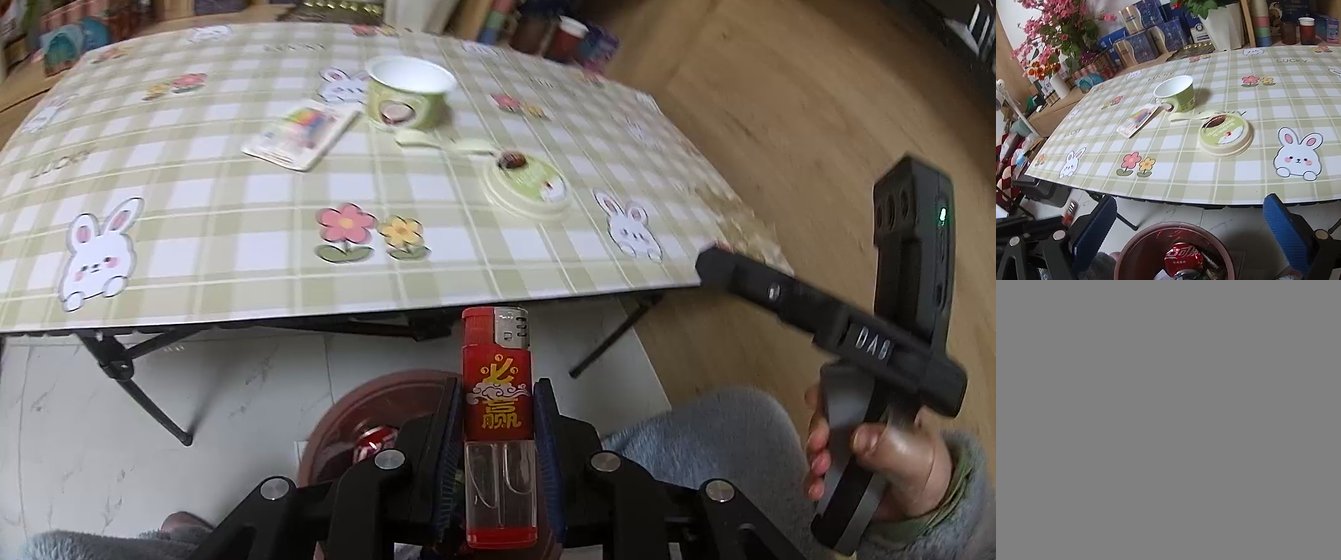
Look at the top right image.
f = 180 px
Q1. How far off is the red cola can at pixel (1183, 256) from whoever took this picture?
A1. 41 cm.

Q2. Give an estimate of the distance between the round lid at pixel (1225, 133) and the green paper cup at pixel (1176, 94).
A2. roughly 13 cm

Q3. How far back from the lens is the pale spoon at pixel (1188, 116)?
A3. I'd estimate 36 cm.

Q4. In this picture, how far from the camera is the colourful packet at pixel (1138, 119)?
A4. Maybe 41 cm.

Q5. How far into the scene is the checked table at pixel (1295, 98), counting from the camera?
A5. Around 29 cm.

